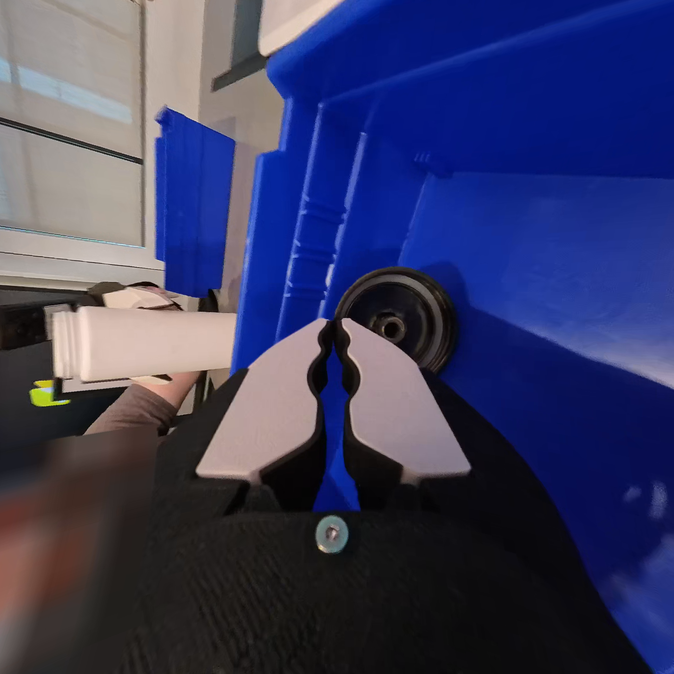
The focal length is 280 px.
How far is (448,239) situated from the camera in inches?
6.50

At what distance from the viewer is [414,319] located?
144 mm

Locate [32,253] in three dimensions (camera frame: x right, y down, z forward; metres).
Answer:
(-2.420, -0.666, 2.250)

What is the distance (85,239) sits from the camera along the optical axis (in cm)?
238.7

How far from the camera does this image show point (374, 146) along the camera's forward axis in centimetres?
15.1

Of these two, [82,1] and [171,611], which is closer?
[171,611]

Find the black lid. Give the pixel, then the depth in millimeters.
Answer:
(395, 323), 148 millimeters

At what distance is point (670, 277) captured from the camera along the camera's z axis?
98 millimetres

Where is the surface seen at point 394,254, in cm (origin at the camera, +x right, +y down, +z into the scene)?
(3.9, -5.6, 19.0)

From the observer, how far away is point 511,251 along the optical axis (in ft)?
0.453

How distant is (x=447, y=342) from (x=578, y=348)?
0.169 feet

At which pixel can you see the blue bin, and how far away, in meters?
[528, 255], 0.132 meters

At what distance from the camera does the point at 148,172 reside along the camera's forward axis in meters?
2.397

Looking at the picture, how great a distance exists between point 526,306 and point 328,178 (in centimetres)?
11.8

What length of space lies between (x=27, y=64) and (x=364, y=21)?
3.213 metres

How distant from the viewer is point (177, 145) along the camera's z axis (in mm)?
432

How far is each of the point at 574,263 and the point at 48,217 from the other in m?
3.338

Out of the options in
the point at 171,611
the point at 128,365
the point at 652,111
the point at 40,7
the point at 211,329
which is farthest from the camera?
the point at 40,7

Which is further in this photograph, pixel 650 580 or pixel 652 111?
pixel 650 580
